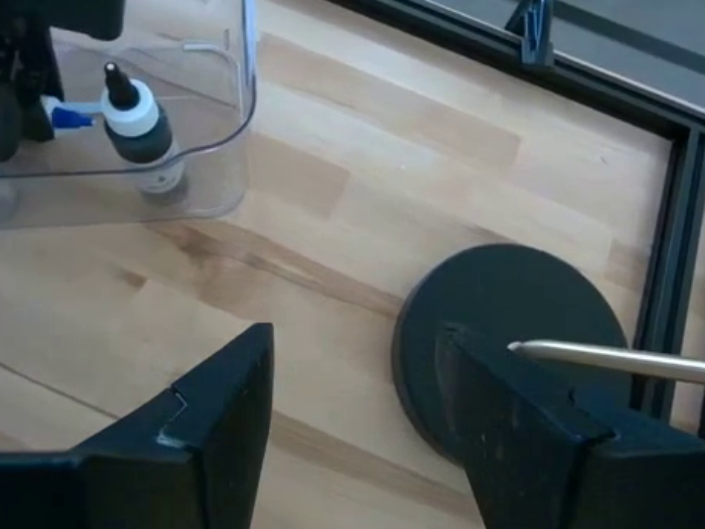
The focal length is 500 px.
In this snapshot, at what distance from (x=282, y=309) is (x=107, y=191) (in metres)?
0.148

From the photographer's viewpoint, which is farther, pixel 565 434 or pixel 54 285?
pixel 54 285

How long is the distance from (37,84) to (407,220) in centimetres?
24.7

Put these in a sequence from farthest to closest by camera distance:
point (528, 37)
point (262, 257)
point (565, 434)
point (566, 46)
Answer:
point (566, 46) → point (528, 37) → point (262, 257) → point (565, 434)

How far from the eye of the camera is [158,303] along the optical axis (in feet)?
1.043

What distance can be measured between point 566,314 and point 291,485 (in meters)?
0.203

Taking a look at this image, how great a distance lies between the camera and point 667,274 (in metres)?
0.361

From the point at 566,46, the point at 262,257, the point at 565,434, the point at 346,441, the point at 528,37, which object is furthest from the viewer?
the point at 566,46

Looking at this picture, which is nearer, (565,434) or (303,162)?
(565,434)

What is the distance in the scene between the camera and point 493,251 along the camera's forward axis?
0.335 metres

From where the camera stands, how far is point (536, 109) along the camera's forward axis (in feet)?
1.338

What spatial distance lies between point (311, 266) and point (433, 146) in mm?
136

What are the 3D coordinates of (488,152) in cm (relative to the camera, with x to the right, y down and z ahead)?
(10.4, -8.6, 39.0)

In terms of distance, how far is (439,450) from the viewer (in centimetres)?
30.1

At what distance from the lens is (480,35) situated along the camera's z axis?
40.7 cm

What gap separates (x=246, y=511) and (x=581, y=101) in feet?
1.398

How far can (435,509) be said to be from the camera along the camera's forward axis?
0.300 meters

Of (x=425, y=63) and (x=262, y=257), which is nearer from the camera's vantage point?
(x=262, y=257)

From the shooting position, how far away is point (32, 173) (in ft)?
1.091

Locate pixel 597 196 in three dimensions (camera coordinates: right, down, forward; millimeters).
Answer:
(186, -52, 391)

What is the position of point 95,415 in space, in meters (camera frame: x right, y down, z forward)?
(-0.156, 0.092, 0.292)

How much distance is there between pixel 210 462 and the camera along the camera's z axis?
0.197 ft

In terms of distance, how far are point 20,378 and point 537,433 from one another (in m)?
0.322
